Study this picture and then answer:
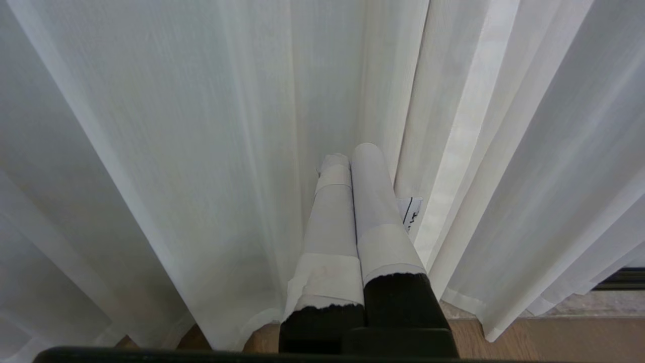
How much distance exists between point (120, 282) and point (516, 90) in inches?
30.06

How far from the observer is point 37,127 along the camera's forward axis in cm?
40.7

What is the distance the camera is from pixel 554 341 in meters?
0.88

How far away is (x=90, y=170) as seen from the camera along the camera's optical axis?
473 millimetres

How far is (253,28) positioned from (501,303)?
83.9cm

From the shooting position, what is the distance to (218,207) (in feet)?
1.89

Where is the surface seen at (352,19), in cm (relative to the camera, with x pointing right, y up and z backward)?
(3.0, 17.3, -34.4)

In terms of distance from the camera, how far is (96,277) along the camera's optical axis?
0.62 m

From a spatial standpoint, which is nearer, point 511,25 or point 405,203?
point 511,25

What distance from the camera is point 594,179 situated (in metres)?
0.55

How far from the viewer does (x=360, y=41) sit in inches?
14.06

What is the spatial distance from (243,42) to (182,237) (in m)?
0.36

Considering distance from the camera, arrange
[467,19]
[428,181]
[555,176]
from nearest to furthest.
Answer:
[467,19], [428,181], [555,176]

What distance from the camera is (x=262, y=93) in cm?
42.2

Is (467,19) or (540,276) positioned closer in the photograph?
(467,19)

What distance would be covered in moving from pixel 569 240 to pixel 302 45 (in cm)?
60.2

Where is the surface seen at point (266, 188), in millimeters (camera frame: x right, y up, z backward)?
(-96, -10, -537)

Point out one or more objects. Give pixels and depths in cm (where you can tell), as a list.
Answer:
- small white label (410, 212): 46.2 cm
- dark band (622, 279)
- wooden floor (544, 338): 88.3 cm
